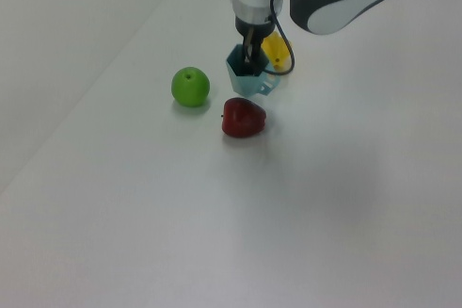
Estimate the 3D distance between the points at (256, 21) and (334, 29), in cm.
15.6
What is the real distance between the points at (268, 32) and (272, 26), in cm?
1.2
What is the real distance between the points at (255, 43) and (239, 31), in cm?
3.8
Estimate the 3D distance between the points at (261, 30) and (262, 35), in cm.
1.5
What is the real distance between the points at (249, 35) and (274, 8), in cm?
8.5
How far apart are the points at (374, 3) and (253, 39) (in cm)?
24.6
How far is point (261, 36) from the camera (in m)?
1.03
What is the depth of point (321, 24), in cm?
85.4
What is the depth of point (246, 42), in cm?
105.0
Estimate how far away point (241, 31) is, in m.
1.03
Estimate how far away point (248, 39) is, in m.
1.04
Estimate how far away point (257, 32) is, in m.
1.02
